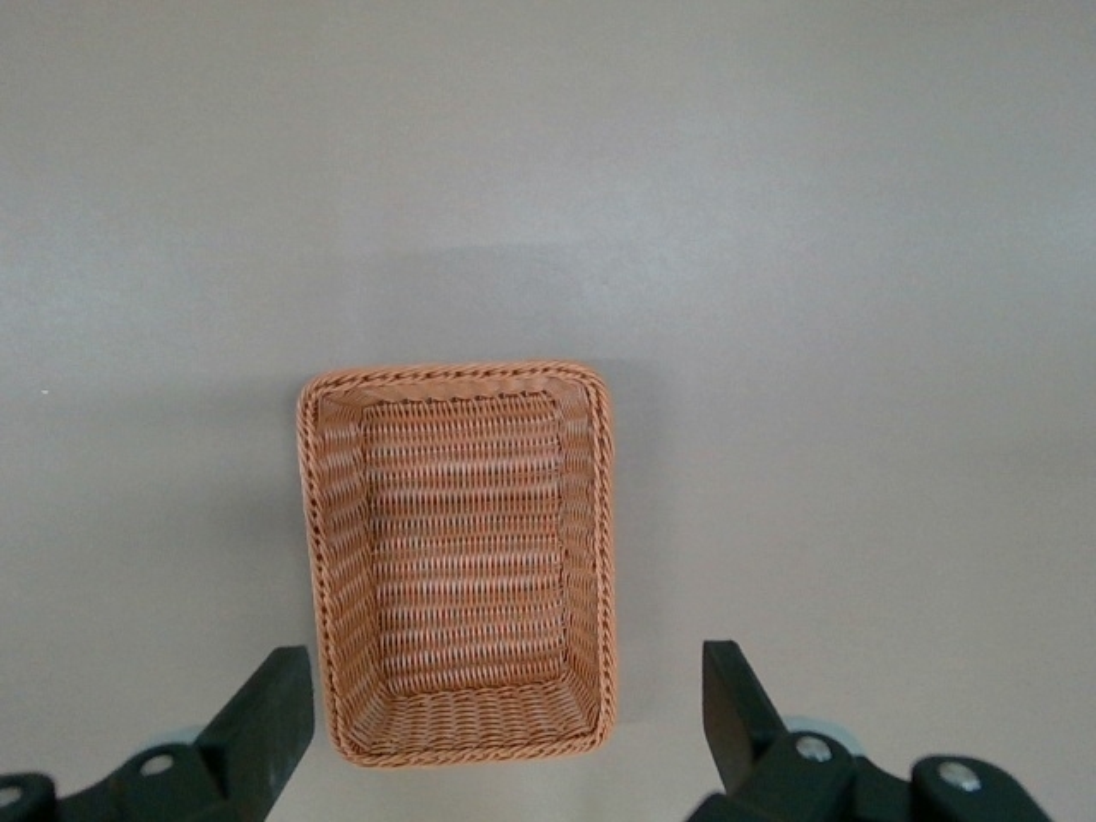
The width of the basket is twenty-four centimetres.
